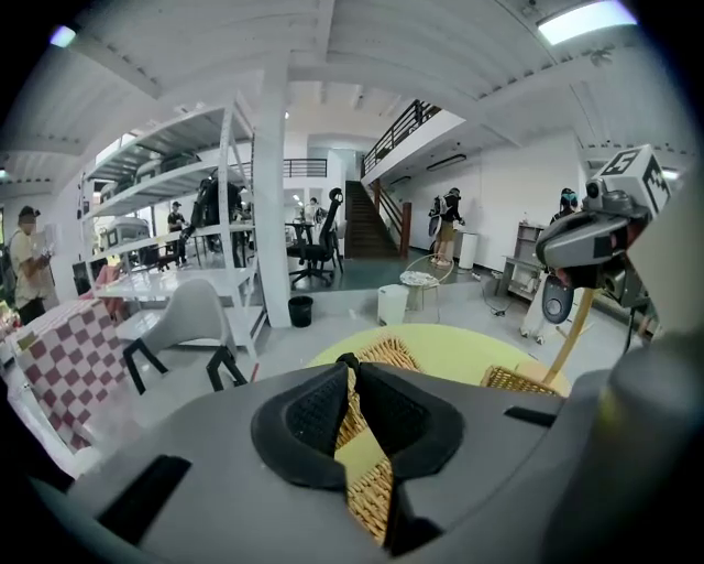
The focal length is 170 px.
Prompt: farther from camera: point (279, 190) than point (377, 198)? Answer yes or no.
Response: no

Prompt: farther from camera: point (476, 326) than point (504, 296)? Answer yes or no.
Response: no

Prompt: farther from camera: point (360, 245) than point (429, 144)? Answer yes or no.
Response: yes

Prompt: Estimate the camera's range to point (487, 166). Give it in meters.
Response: Looks like 2.31 metres.

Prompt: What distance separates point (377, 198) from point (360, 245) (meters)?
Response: I get 2.13 metres.

